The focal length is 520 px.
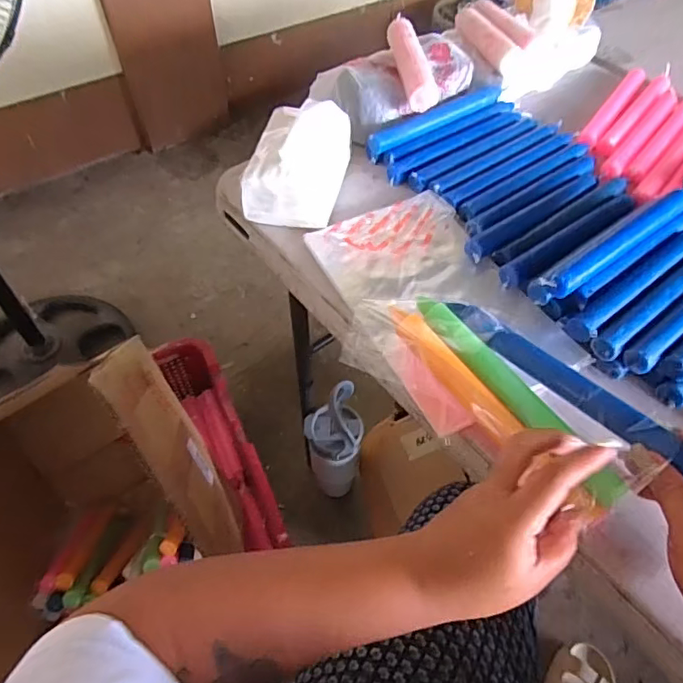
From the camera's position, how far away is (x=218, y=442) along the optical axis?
1.03m

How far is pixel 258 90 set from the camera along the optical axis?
78.94 inches

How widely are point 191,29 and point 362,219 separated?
4.917 ft

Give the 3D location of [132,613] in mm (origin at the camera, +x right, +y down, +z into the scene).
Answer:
(-118, 154, 293)

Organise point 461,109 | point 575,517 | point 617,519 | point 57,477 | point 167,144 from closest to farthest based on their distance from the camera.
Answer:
point 575,517 → point 617,519 → point 461,109 → point 57,477 → point 167,144

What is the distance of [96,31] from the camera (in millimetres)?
1537

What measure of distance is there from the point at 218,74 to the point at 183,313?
3.111ft

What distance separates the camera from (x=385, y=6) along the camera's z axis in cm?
209.1

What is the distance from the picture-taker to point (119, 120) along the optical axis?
1.78 metres

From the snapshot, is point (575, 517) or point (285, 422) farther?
point (285, 422)

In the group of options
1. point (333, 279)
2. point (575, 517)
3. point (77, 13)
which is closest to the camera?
point (575, 517)

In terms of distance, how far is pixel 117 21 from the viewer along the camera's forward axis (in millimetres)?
1552

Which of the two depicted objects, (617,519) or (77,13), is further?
(77,13)

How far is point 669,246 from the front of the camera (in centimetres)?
49.7

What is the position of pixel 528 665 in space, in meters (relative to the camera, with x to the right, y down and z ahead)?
(0.175, 0.304, 0.487)

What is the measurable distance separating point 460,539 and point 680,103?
2.273ft

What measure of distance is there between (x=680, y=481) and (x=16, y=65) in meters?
1.83

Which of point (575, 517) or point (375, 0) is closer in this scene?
point (575, 517)

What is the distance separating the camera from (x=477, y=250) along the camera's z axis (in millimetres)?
509

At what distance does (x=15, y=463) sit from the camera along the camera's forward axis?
853 mm

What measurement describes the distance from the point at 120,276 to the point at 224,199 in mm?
1068

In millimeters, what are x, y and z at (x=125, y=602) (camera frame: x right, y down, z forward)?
(-124, 150, 298)

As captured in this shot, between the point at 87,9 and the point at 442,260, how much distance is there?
5.037 feet
